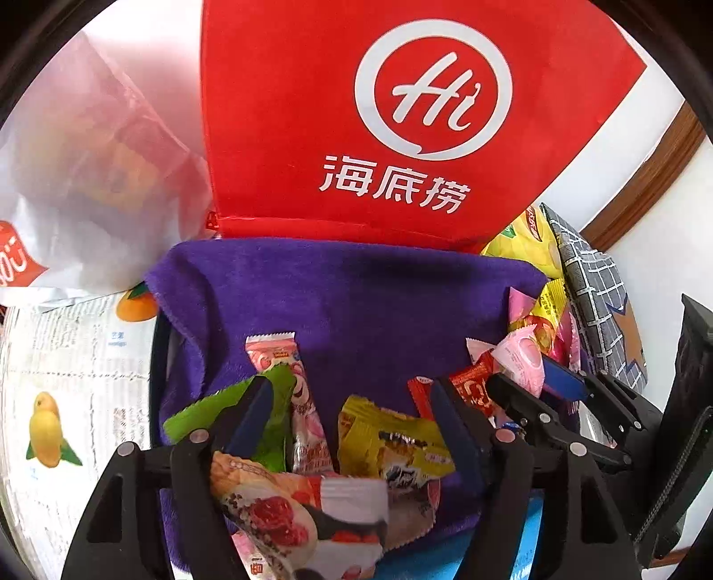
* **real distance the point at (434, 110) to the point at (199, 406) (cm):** 18
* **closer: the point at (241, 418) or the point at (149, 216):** point at (241, 418)
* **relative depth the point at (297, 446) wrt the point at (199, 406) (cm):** 3
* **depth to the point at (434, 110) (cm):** 11
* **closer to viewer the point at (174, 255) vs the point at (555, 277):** point at (174, 255)
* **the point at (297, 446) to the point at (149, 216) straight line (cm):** 17
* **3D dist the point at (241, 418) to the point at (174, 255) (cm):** 12
